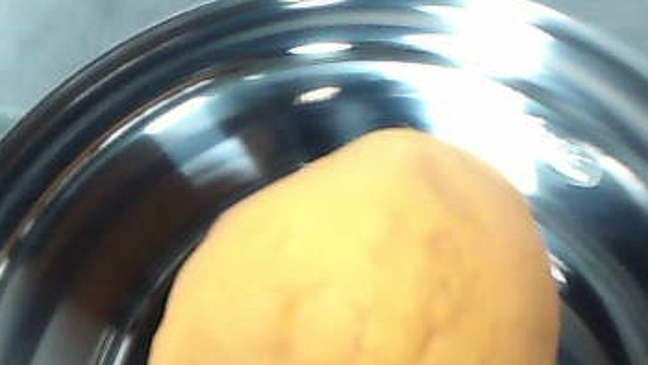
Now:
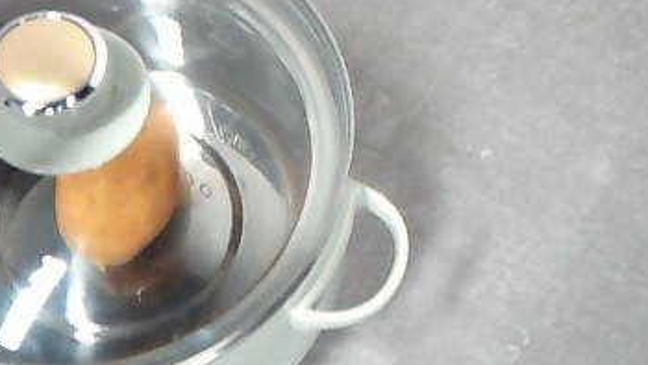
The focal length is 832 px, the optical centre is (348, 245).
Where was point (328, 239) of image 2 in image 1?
out of view
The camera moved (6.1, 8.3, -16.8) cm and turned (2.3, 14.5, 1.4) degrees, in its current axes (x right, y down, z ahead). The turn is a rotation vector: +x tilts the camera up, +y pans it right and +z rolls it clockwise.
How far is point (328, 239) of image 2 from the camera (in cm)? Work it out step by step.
In image 1: out of view, so can't triangulate
Estimated depth ≈ 36.0 cm
